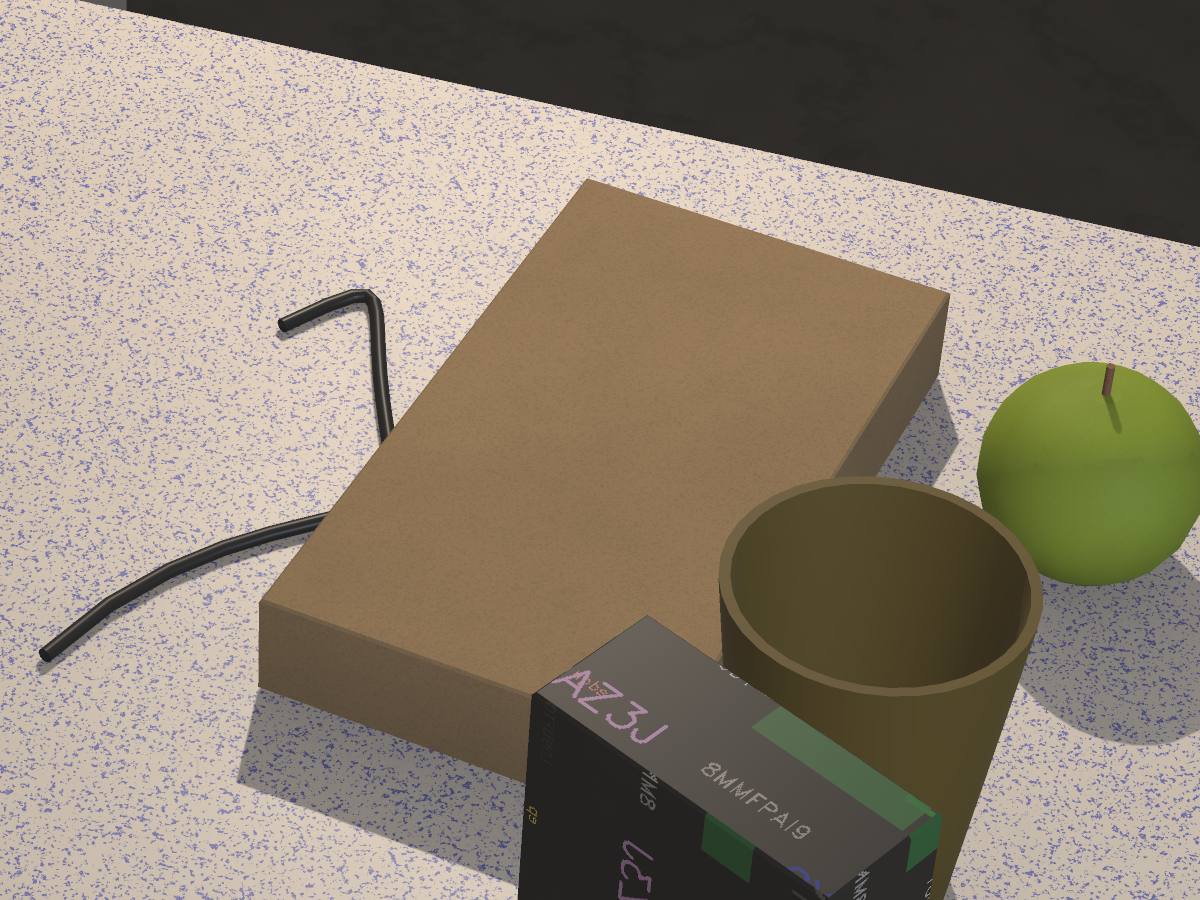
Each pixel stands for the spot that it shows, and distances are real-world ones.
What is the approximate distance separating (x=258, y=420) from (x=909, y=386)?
19.5 centimetres

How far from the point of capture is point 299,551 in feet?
3.750

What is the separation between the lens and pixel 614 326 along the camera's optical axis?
1227mm

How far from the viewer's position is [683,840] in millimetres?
891

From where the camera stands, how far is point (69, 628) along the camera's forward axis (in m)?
1.156

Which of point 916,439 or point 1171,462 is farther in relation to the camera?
point 916,439

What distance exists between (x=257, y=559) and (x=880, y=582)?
201 mm

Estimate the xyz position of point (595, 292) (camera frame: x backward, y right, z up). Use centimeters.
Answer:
(-123.8, -0.1, 4.7)

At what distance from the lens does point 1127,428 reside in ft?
3.825

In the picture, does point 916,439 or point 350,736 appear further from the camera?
point 916,439

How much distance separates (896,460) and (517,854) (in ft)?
0.666

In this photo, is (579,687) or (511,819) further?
(511,819)

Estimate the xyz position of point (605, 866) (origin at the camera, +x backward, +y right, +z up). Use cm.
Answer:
(-91.7, 0.1, -9.2)

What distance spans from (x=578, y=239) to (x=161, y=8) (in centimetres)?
126.6

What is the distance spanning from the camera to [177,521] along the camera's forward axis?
120.0cm

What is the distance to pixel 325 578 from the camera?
1.135 metres

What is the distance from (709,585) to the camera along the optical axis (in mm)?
1142

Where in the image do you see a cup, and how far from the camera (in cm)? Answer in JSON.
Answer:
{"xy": [886, 624], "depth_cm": 109.3}
